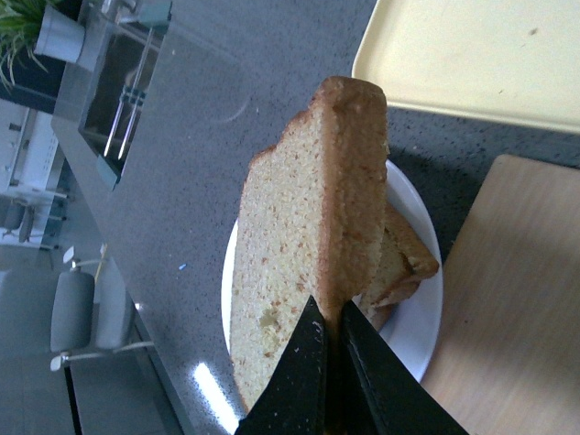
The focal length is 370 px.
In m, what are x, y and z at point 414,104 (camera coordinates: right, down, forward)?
(0.083, -0.075, 0.244)

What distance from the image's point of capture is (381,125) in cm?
9.8

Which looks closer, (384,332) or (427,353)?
(427,353)

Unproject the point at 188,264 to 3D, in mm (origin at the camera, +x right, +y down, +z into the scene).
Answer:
(-128, 59, 459)

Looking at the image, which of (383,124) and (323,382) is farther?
(383,124)

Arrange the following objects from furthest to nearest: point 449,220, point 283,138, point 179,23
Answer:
point 179,23 > point 449,220 > point 283,138

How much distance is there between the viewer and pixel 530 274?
6.60 inches

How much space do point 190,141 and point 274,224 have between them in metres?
0.422

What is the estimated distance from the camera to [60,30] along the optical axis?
1.270m

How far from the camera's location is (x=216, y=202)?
43.2 cm

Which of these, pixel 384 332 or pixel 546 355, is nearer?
pixel 546 355

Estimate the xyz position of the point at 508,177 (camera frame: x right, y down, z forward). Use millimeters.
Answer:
(111, -20, 183)

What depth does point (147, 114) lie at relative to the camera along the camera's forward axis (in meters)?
0.705

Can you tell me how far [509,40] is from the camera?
0.208 meters

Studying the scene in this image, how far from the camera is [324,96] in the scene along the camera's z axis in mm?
99

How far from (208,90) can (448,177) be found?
1.279ft

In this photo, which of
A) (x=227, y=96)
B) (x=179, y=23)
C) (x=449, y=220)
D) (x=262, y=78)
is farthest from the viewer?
(x=179, y=23)

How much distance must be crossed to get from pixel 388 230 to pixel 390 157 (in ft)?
0.282

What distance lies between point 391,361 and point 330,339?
1.5 cm

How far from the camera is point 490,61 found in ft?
0.702

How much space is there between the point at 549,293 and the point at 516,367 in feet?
0.121

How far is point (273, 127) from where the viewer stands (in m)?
0.372

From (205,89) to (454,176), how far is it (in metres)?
0.404
